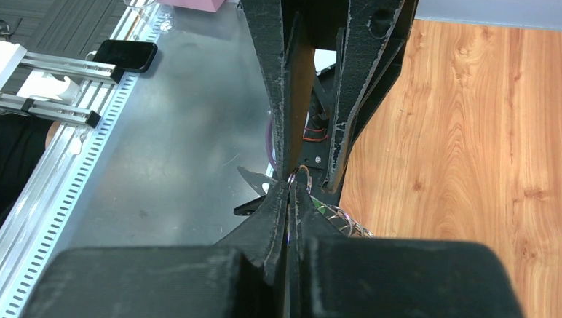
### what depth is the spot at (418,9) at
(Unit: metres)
0.637m

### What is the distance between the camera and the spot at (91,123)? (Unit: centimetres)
63.2cm

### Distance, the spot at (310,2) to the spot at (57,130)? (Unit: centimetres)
71.0cm

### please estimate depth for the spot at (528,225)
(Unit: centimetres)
44.5cm

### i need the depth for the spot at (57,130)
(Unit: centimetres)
66.0cm

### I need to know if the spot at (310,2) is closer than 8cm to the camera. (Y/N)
N

